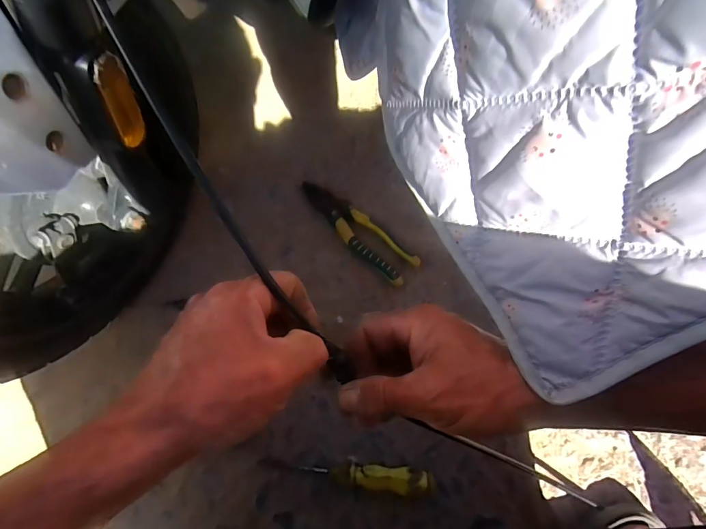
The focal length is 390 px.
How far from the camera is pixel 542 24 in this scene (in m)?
0.145

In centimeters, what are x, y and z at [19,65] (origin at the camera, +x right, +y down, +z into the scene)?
(-18.6, -11.1, 21.9)

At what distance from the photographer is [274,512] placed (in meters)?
0.458

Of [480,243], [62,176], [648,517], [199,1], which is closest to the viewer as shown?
[480,243]

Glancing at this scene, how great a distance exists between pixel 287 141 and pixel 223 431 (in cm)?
48.0

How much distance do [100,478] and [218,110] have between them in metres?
0.543

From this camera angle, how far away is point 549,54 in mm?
150

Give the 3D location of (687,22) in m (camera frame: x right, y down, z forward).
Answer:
(0.102, -0.074, 0.120)

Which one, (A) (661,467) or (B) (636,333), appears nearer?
(B) (636,333)

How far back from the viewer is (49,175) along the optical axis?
0.853 feet

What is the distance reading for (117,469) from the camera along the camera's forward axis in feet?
0.545

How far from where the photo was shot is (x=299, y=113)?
0.590m

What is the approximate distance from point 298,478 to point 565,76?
0.476 m

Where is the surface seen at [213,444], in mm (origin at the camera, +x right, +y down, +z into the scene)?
(-64, 82, 179)

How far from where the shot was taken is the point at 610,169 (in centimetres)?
16.7

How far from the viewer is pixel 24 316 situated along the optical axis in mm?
365

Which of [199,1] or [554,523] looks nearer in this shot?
[199,1]

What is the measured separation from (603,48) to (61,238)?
38.3cm

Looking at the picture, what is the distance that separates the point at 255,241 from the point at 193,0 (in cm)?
28.1

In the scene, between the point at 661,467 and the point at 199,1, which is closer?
the point at 199,1

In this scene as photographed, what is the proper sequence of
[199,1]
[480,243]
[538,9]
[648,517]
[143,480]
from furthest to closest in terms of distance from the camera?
[648,517], [199,1], [480,243], [143,480], [538,9]

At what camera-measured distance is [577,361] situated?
0.201m

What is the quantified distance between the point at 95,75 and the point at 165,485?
1.449 feet
